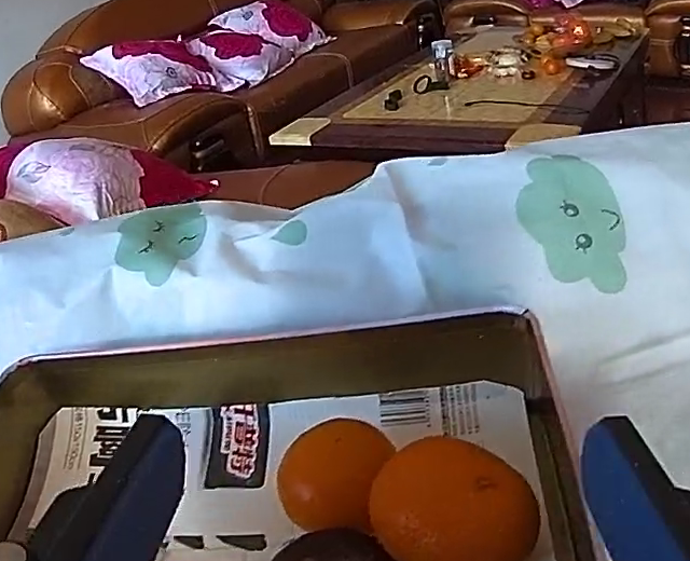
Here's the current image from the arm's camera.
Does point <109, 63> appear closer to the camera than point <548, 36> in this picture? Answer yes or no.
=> No
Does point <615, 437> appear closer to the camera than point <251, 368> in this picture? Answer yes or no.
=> Yes
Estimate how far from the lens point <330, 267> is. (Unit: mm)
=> ~259 mm
